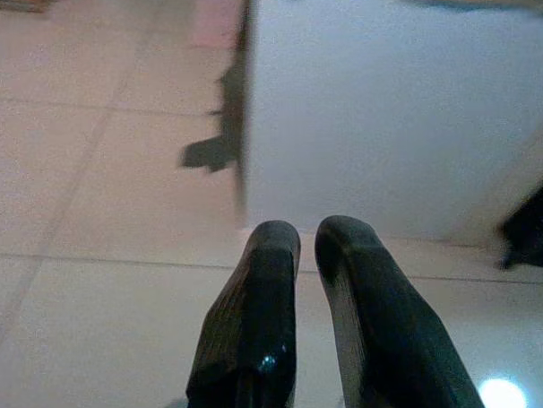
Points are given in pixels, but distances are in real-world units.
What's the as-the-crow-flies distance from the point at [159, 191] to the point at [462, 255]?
Around 77.3 centimeters.
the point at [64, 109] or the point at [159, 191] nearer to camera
The point at [159, 191].
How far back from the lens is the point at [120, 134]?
Around 99.8 centimeters.
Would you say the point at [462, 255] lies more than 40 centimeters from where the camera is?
Yep.
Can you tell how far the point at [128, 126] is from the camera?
Around 101.7 centimeters.
